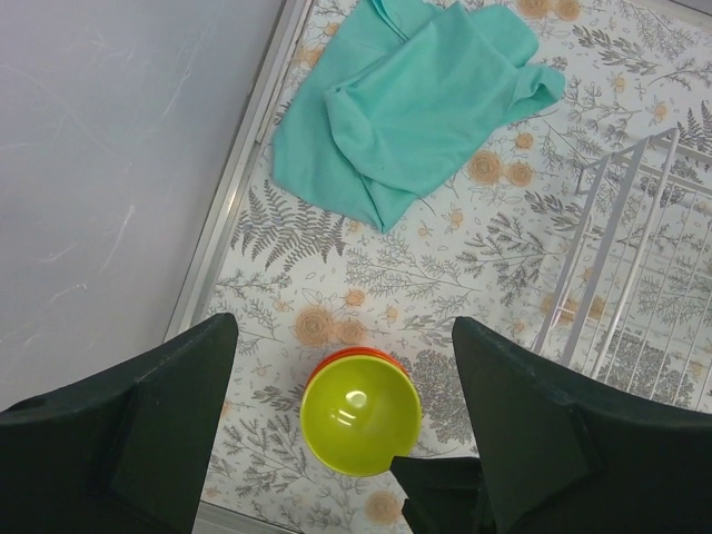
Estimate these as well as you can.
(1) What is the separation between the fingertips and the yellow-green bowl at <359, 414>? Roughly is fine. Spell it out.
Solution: Thirty-three centimetres.
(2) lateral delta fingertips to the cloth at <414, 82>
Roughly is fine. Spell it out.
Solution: Right seven centimetres.
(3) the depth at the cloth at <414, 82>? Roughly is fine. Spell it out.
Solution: Forty-seven centimetres.
